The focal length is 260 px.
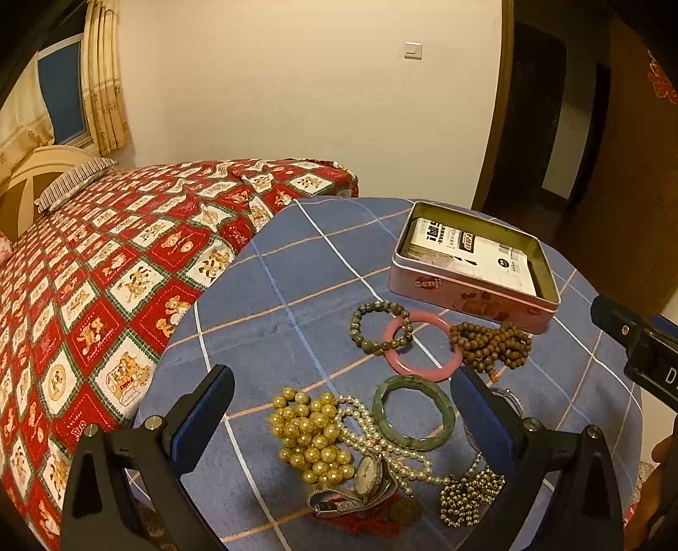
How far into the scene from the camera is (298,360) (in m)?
0.217

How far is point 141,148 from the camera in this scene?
1.402 metres

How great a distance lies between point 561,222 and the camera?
6.166 ft

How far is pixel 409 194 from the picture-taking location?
1.402 m

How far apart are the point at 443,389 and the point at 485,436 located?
0.137m

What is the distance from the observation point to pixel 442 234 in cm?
35.3

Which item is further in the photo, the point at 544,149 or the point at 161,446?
the point at 544,149

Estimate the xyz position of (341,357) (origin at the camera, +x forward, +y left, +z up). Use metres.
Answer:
(0.221, 0.000, -0.057)

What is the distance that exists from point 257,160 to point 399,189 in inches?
38.54

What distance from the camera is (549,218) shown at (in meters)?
1.894

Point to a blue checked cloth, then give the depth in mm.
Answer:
[297, 271], 292 mm

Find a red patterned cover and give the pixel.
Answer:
(106,271)

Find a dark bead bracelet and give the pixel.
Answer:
(379, 326)

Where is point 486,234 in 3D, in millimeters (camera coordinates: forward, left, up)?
(333, -212, 85)

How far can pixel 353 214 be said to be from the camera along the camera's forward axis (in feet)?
1.261

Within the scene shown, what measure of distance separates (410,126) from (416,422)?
137.7 centimetres

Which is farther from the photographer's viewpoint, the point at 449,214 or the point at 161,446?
the point at 449,214

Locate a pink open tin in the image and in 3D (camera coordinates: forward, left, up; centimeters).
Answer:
(470, 288), at (23.5, -12.7, 0.4)

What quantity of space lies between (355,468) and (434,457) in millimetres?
59

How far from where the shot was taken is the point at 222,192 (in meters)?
0.445

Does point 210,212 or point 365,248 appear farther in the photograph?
point 210,212
